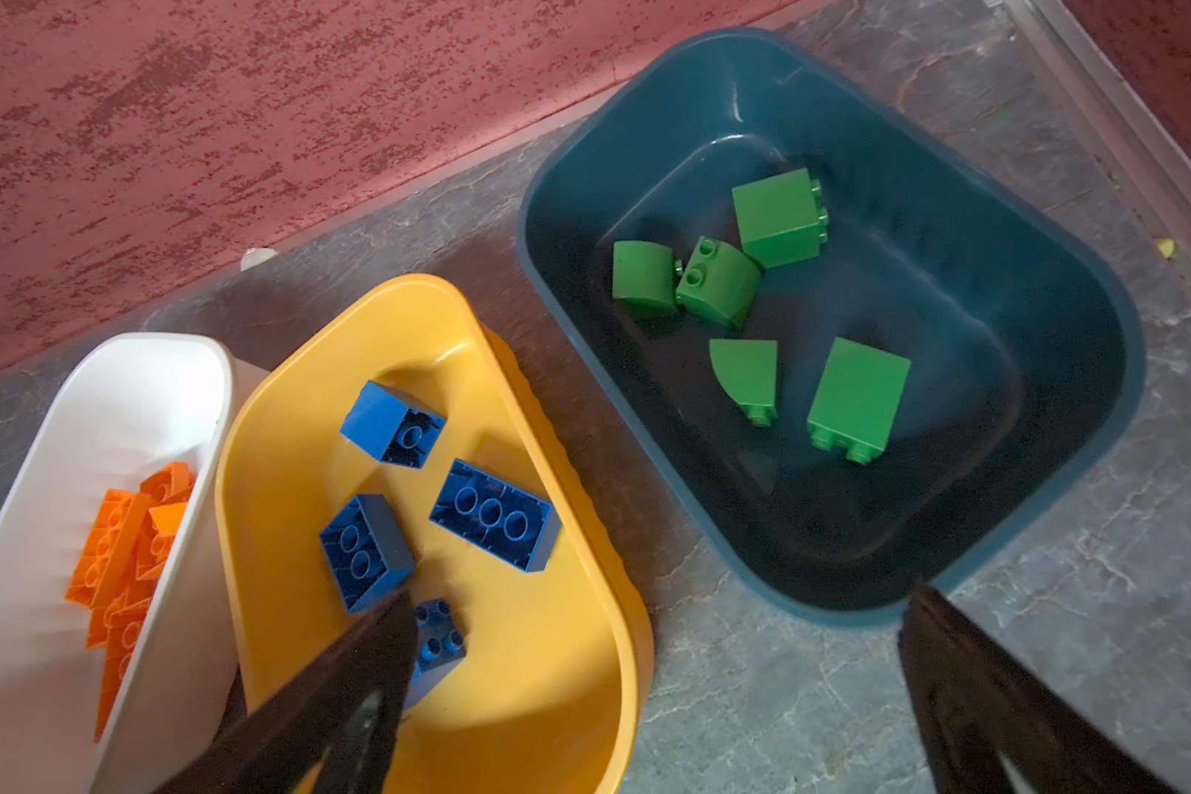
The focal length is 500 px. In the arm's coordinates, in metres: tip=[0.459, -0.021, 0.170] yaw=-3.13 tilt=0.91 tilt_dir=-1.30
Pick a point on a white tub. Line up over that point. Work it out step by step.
White tub: at (147, 402)
Spot straight below the gripper: (751, 585)
Gap right in the picture ≈ -0.416 m
Gap up in the picture ≈ 0.111 m
Picture right, in the arm's axes = (cos(yaw), sin(yaw)) = (cos(-3.13), sin(-3.13)) = (-1.000, -0.012)
Picture up, in the arm's axes = (-sin(yaw), cos(yaw)) = (0.012, -1.000)
Move = gap right × picture right + gap up × picture up = -0.416 × (-1.000, -0.012) + 0.111 × (0.012, -1.000) = (0.417, -0.106) m
Target = tip + move = (0.459, -0.021) + (0.417, -0.106) = (0.876, -0.127) m
Length of the move = √(0.417² + (-0.106)²) = 0.430 m
Lined up to begin with (within 0.02 m)? 0.430 ≥ 0.02, so no
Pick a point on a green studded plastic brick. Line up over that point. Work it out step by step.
Green studded plastic brick: at (863, 375)
Spot straight below the gripper: (751, 585)
Gap right in the picture ≈ 0.058 m
Gap up in the picture ≈ 0.077 m
Picture right, in the arm's axes = (cos(yaw), sin(yaw)) = (cos(-3.13), sin(-3.13)) = (-1.000, -0.012)
Picture up, in the arm's axes = (-sin(yaw), cos(yaw)) = (0.012, -1.000)
Move = gap right × picture right + gap up × picture up = 0.058 × (-1.000, -0.012) + 0.077 × (0.012, -1.000) = (-0.057, -0.078) m
Target = tip + move = (0.459, -0.021) + (-0.057, -0.078) = (0.402, -0.099) m
Length of the move = √((-0.057)² + (-0.078)²) = 0.097 m
Lined up to begin with (within 0.02 m)? 0.097 ≥ 0.02, so no
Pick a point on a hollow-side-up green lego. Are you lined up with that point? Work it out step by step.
Hollow-side-up green lego: at (642, 261)
Spot straight below the gripper: (751, 585)
Gap right in the picture ≈ -0.040 m
Gap up in the picture ≈ 0.148 m
Picture right, in the arm's axes = (cos(yaw), sin(yaw)) = (cos(-3.13), sin(-3.13)) = (-1.000, -0.012)
Picture up, in the arm's axes = (-sin(yaw), cos(yaw)) = (0.012, -1.000)
Move = gap right × picture right + gap up × picture up = -0.040 × (-1.000, -0.012) + 0.148 × (0.012, -1.000) = (0.042, -0.148) m
Target = tip + move = (0.459, -0.021) + (0.042, -0.148) = (0.501, -0.169) m
Length of the move = √(0.042² + (-0.148)²) = 0.154 m
Lined up (within 0.02 m)? 0.154 ≥ 0.02, so no
